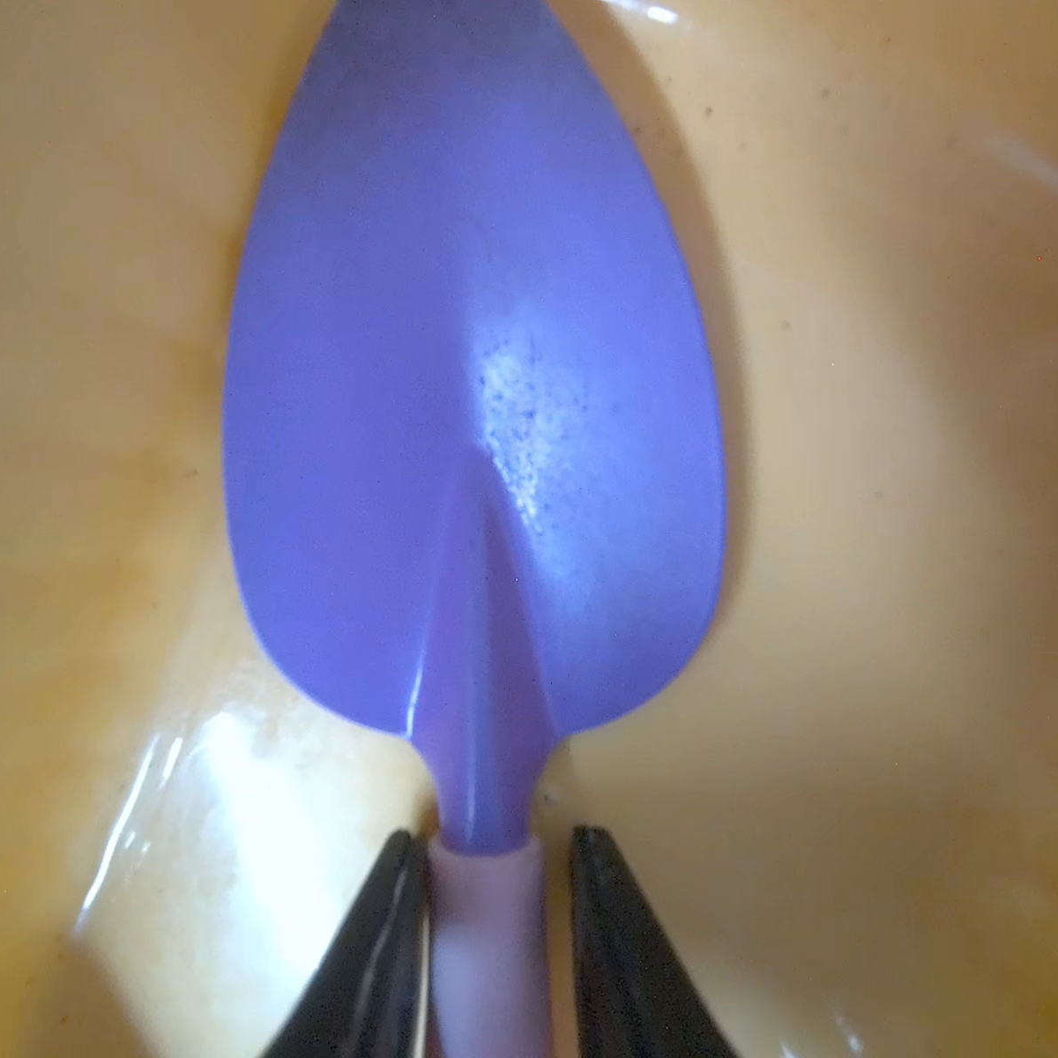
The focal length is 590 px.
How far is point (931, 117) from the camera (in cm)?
8.1
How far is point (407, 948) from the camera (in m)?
0.08
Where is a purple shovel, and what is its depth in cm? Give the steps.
Location: (474, 411)
Endpoints: (228, 528), (723, 528)
Apparent size = 723 - 228 = 495 px
True size ~ 7.1 cm
Distance from the camera = focal length * true size / apparent size = 590 * 7.1 / 495 = 8.5 cm
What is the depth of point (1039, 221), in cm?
8.1
